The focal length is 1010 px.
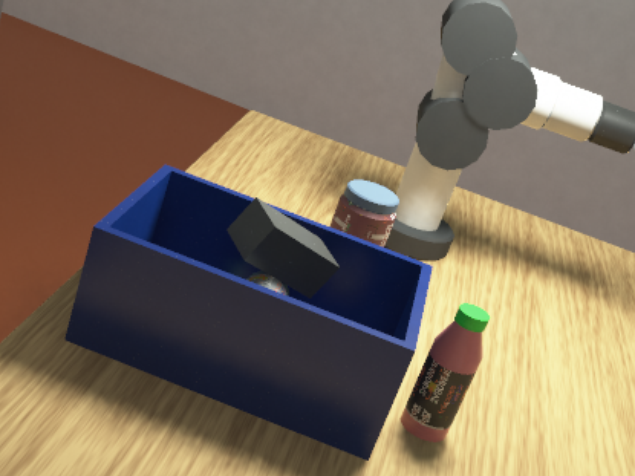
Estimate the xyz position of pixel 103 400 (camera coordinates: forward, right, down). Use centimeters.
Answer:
(86.1, -18.4, 14.0)

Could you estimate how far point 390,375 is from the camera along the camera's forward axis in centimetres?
87.6

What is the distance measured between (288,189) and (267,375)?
596mm

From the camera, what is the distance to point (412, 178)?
4.487 ft

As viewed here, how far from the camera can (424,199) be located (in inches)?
53.78

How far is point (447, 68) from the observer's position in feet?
4.300

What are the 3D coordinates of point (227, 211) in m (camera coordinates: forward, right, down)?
(1.057, -0.095, -0.027)

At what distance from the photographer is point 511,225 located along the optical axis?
5.371 ft

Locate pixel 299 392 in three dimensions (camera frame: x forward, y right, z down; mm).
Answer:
(898, -16, 138)

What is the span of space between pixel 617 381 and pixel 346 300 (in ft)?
1.269

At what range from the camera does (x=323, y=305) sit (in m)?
1.074

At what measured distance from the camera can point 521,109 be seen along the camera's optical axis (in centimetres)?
129.1

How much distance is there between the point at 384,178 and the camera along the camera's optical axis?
5.403ft

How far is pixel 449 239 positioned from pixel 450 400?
18.30 inches

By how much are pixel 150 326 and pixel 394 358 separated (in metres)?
0.220

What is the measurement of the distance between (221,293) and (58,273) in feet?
6.318

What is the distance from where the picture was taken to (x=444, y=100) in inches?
51.47
